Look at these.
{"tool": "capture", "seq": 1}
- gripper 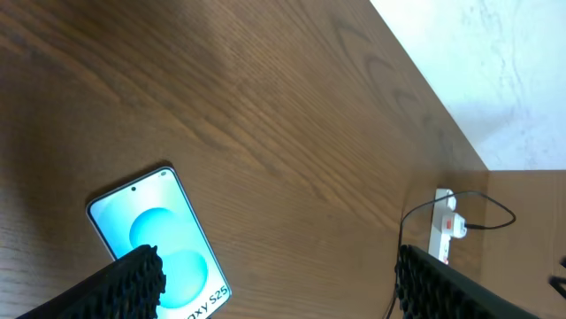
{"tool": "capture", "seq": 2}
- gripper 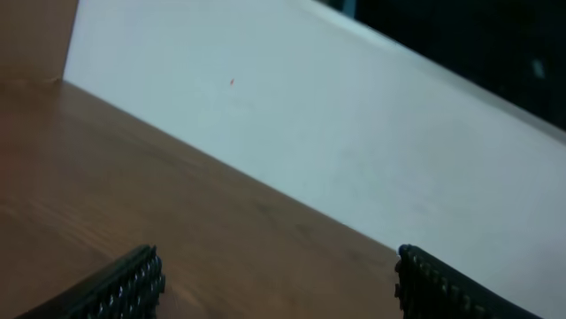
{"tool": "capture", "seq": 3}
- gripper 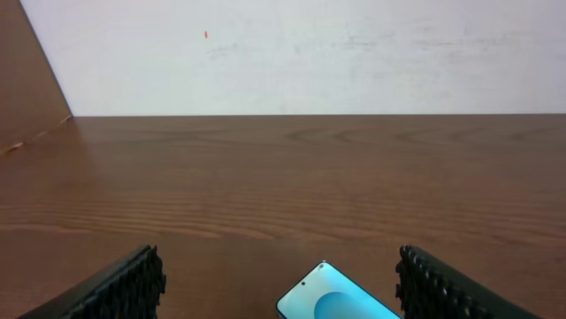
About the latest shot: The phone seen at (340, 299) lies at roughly 25cm from the camera.
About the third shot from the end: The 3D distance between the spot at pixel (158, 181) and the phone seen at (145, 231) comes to 4cm.
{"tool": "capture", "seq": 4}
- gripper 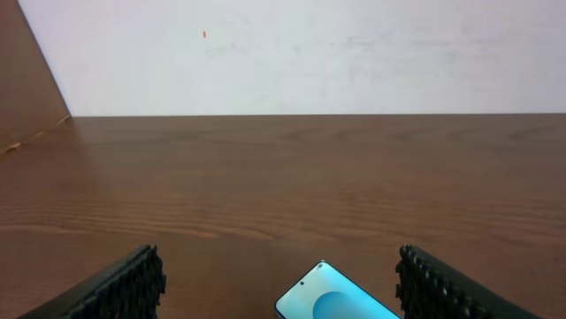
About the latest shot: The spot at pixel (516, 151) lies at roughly 46cm from the camera.
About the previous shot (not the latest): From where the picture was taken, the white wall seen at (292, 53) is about 55cm away.
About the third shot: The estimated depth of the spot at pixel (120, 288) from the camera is 7cm.
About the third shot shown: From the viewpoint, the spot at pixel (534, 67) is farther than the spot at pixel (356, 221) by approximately 20cm.
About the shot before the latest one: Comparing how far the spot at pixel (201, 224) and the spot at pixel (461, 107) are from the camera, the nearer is the spot at pixel (201, 224).
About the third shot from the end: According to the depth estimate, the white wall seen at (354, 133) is 58cm from the camera.
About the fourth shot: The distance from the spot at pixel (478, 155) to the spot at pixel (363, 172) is 20cm.
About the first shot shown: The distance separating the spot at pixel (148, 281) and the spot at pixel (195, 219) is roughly 17cm.
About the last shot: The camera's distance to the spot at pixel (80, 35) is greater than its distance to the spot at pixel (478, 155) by 10cm.
